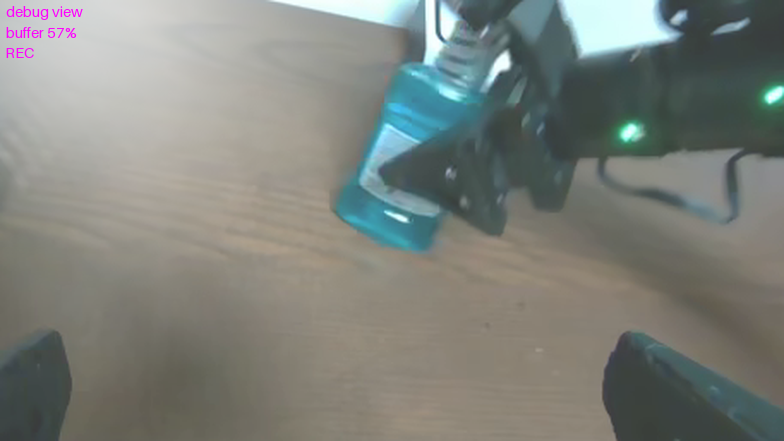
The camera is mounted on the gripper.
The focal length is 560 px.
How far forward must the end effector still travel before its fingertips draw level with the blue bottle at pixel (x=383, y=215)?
about 273 mm
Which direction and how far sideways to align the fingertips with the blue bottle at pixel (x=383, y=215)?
36 mm right
